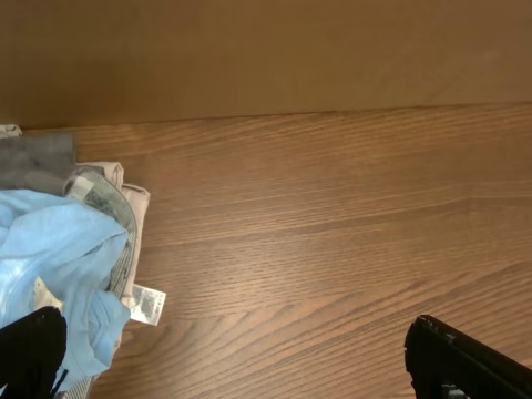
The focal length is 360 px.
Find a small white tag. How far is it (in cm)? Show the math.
Position in the image: (146, 300)
Edge pixels: (140, 322), (150, 289)
Span in the image = sqrt((150 - 140)**2 + (322 - 289)**2) = 34 px
Physical span ~ 3.7 cm
Depth = focal length * physical span / span in the image = 360 * 3.7 / 34 = 39.2 cm
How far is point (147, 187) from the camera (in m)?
0.44
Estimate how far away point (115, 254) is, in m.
0.32
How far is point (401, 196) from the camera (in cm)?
50.7
